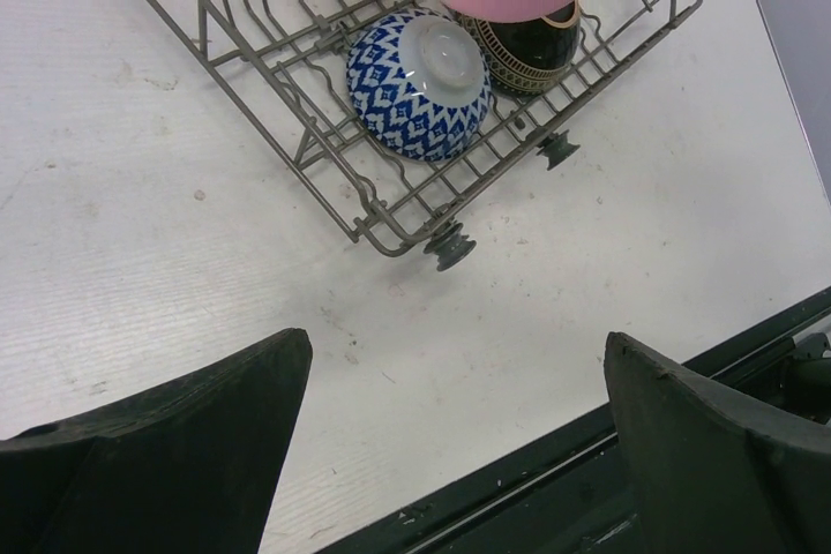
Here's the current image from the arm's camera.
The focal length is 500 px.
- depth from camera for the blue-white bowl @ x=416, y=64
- Roughly 34.1 centimeters.
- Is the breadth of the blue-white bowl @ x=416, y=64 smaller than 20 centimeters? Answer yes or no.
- yes
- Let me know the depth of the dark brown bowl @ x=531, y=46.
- About 40.4 centimeters from the camera.
